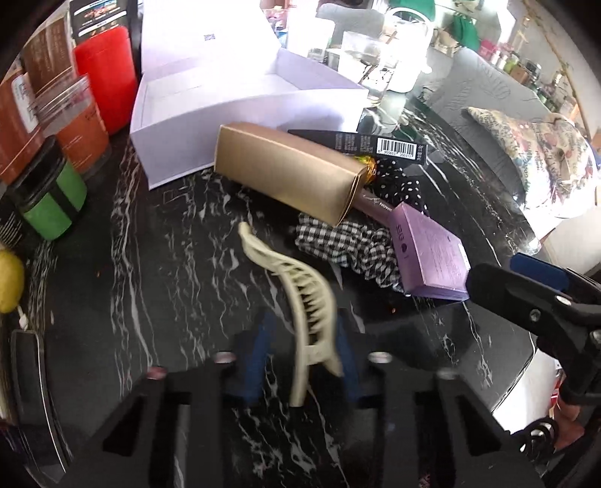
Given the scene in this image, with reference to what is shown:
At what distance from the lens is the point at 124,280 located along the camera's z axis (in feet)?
0.408

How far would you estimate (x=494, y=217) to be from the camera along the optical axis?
0.208 meters

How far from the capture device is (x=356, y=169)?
122 millimetres

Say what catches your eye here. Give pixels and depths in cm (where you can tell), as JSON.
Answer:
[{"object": "red canister", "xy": [107, 83]}, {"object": "green-banded jar", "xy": [53, 199]}, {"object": "gold box", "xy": [289, 173], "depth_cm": 13.1}, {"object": "black marble table", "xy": [150, 263], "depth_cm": 13.4}, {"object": "open white box", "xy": [240, 101], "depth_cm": 14.3}]

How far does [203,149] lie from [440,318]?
0.733 feet

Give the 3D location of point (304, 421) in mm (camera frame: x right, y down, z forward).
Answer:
(3, 91, 102)

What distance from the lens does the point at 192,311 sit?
12.4 centimetres

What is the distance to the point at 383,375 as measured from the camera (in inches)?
2.79

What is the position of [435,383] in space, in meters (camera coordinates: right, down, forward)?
(0.049, 0.047, 0.063)

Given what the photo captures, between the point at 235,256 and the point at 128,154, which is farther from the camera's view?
the point at 128,154

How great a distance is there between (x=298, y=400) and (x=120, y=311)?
0.409 ft

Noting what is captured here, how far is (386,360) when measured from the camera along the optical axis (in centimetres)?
7.8

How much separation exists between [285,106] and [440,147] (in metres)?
0.235

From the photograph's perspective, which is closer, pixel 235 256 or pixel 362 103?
pixel 235 256

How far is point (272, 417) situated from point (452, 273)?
0.440 feet

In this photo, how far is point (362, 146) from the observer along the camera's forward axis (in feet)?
0.543

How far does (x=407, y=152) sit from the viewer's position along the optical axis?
6.14 inches

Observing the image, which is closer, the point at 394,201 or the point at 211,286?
the point at 211,286
